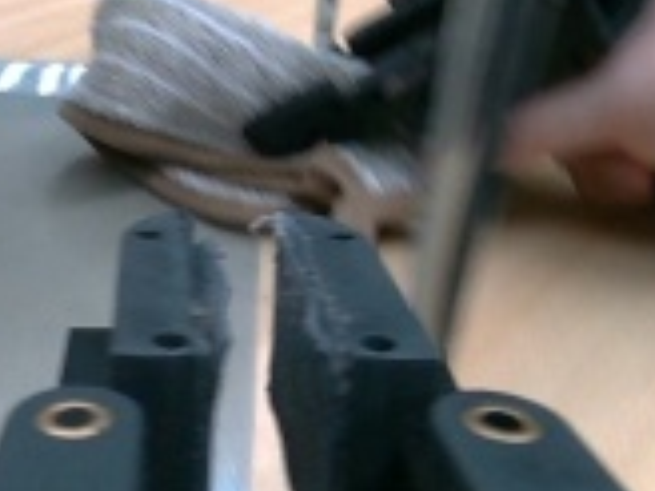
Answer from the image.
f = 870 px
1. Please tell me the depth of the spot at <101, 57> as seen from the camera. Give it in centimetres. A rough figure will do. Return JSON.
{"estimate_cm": 31}
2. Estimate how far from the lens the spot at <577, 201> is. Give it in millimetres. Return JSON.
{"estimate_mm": 359}
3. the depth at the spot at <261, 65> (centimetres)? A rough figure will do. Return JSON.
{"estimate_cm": 31}
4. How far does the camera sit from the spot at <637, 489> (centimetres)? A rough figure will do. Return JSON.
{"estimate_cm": 24}
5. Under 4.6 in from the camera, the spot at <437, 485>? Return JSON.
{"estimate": true}
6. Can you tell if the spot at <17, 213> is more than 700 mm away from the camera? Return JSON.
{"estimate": false}
